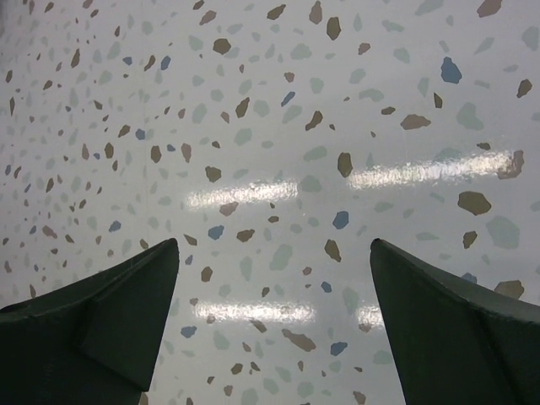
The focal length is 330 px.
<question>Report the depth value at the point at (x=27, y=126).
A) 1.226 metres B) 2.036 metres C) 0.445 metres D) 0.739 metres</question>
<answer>C</answer>
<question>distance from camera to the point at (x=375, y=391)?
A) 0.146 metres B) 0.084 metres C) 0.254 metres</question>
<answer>C</answer>
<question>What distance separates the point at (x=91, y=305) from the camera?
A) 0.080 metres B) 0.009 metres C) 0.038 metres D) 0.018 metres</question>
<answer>A</answer>
